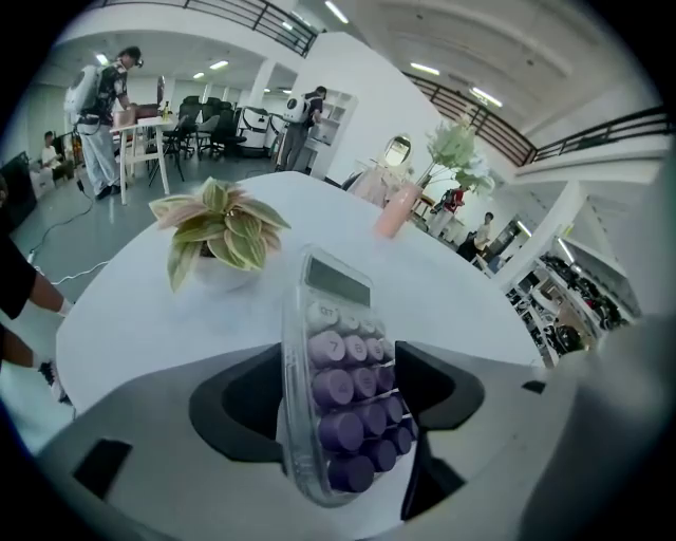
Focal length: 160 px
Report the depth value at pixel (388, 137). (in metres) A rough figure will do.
2.30 metres
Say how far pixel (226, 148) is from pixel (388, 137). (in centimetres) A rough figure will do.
315 centimetres
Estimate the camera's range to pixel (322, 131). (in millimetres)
2664 millimetres
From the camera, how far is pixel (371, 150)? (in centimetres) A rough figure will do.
253 centimetres
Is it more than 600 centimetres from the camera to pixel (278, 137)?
no
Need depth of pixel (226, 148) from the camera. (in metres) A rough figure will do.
2.34 metres
